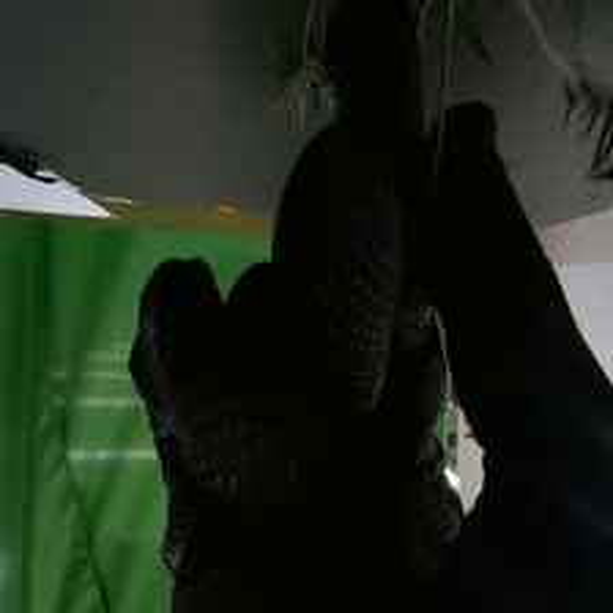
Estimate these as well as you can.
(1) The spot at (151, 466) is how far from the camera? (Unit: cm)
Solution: ~126 centimetres
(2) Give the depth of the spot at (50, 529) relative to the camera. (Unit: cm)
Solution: ~119 centimetres
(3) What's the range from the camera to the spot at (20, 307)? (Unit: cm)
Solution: ~114 centimetres
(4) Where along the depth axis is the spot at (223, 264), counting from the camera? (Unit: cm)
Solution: ~128 centimetres
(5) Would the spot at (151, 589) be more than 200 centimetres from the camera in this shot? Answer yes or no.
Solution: no
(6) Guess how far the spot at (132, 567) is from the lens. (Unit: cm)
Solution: ~125 centimetres
